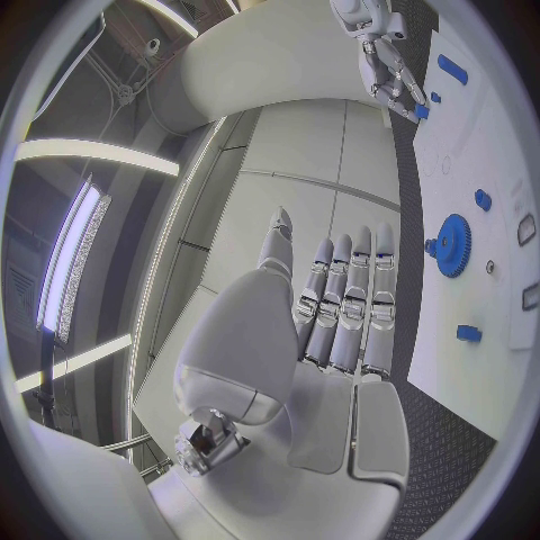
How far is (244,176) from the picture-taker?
1178 mm

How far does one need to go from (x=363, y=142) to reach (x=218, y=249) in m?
1.351

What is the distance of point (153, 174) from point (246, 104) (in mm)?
1491

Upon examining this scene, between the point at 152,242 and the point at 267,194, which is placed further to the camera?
the point at 152,242

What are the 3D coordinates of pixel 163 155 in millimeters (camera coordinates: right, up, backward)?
(-1573, 1355, -1654)

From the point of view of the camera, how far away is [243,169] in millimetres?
1185

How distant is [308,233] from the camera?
0.964 m

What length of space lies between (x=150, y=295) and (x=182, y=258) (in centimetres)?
60.7

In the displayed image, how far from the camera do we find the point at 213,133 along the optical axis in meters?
1.736

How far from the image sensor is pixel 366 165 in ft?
2.934

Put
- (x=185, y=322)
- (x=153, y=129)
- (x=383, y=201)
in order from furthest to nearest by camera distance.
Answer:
1. (x=153, y=129)
2. (x=185, y=322)
3. (x=383, y=201)

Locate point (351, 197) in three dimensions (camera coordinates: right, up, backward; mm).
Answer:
(534, 405, -907)

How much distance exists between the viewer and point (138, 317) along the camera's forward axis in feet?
5.030

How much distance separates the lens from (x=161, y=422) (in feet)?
2.321

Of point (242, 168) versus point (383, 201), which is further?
point (242, 168)

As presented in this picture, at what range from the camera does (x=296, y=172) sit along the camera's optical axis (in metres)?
1.041

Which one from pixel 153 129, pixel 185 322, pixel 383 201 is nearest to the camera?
pixel 383 201

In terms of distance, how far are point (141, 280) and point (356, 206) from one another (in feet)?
7.748

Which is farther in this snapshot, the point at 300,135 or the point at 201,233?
the point at 201,233

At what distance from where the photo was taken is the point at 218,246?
46.04 inches

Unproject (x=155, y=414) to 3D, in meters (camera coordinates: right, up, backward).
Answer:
(-0.832, -0.814, -0.729)

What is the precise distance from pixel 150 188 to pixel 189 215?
68.9cm

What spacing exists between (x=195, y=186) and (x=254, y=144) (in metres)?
1.103
